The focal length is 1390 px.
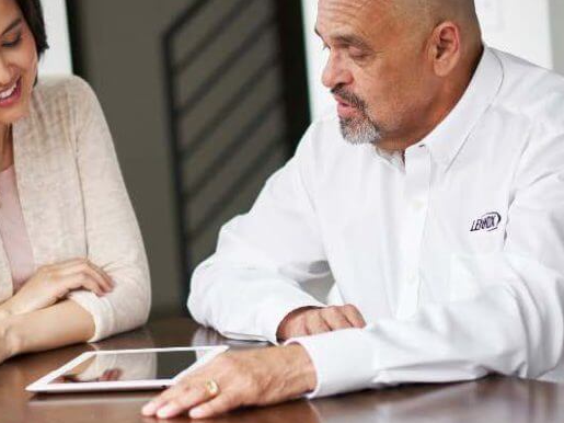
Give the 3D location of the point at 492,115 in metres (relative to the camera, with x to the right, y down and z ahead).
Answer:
(0.31, -0.14, 2.08)

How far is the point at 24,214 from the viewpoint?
2364 millimetres

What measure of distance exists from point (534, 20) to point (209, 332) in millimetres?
1762

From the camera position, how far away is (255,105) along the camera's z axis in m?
4.14

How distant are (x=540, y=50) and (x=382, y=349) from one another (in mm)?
2118

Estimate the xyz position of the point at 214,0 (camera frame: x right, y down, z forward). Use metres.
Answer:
(-0.20, -0.61, 4.02)

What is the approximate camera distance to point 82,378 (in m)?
1.77

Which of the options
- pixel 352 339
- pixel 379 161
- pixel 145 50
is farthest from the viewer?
pixel 145 50

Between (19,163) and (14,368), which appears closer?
(14,368)

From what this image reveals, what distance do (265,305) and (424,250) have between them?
281mm

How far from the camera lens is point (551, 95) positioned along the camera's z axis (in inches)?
79.8

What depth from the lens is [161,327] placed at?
2260 mm

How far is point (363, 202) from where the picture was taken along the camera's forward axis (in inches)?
87.8

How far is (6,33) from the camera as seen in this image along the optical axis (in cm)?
226

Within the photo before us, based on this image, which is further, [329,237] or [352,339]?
[329,237]

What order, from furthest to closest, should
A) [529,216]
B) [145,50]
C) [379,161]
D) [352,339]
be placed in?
[145,50]
[379,161]
[529,216]
[352,339]

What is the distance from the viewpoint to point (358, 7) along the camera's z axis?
2066 millimetres

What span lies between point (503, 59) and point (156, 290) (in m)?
1.95

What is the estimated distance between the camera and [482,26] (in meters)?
3.73

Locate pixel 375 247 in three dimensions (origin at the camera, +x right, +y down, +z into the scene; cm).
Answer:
(15, 6, 223)

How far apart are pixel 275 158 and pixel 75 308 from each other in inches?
82.7

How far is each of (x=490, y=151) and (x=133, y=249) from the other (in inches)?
25.9

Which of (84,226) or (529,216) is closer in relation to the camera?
(529,216)
